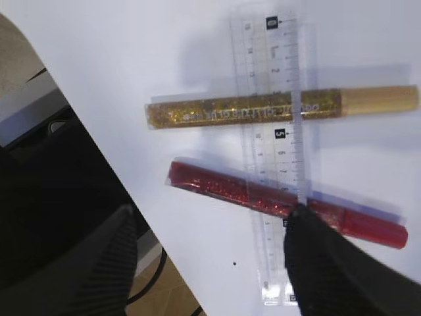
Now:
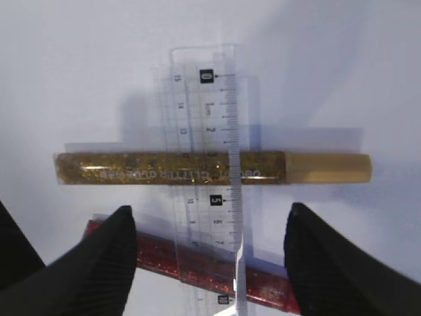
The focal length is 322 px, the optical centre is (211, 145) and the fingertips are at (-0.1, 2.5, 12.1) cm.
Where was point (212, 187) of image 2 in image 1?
[277, 122]
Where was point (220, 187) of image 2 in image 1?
[283, 122]
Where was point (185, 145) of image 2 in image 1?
[253, 86]
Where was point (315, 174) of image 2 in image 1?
[367, 105]
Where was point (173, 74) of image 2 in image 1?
[244, 23]
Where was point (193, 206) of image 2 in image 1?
[260, 140]
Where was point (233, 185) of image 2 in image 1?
[295, 119]
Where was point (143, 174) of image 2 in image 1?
[218, 115]
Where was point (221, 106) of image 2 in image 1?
[284, 49]
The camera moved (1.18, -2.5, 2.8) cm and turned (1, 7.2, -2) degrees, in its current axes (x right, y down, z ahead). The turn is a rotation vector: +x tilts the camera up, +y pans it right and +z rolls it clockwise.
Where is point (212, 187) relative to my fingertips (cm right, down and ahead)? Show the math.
Same point in image 1: (277, 122)
Lens distortion: small
Corrected for the turn = (277, 122) rotated by (-1, -7.2, 2) degrees = (236, 130)
Parallax in y = 130 − 187 = -57 px
Pixels from centre = 130 − 145 = -15 px
Depth = (focal length × move down − pixels from centre × move ahead) ÷ parallax = (322 × (-2.5) − (-15) × 2.8) ÷ (-57) = (-805 − (-42)) ÷ (-57) = -763 ÷ (-57) = 13.4 cm
Right of the camera = (x − centre x) × depth ÷ focal length = (212 − 211) × 13.4 ÷ 322 = 0.0 cm
Down from the camera = (y − centre y) × depth ÷ focal length = (187 − 145) × 13.4 ÷ 322 = 1.7 cm
From the fingertips = (right, down, depth) − fingertips = (0.0, 1.7, 13.4) − (-0.1, 2.5, 12.1) = (0.1, -0.8, 1.3) cm
Would closing now pinch that exact spot? no
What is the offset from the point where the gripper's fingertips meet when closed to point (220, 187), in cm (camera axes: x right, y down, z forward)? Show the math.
Same point in image 1: (283, 122)
Lens distortion: small
Corrected for the turn = (283, 122) rotated by (-1, -7.2, 2) degrees = (242, 130)
Parallax in y = 130 − 187 = -57 px
Pixels from centre = 130 − 145 = -15 px
Depth = (focal length × move down − pixels from centre × move ahead) ÷ parallax = (322 × (-2.5) − (-15) × 2.8) ÷ (-57) = (-805 − (-42)) ÷ (-57) = -763 ÷ (-57) = 13.4 cm
Right of the camera = (x − centre x) × depth ÷ focal length = (220 − 211) × 13.4 ÷ 322 = 0.4 cm
Down from the camera = (y − centre y) × depth ÷ focal length = (187 − 145) × 13.4 ÷ 322 = 1.7 cm
From the fingertips = (right, down, depth) − fingertips = (0.4, 1.7, 13.4) − (-0.1, 2.5, 12.1) = (0.5, -0.8, 1.3) cm
Would closing now pinch that exact spot? maybe
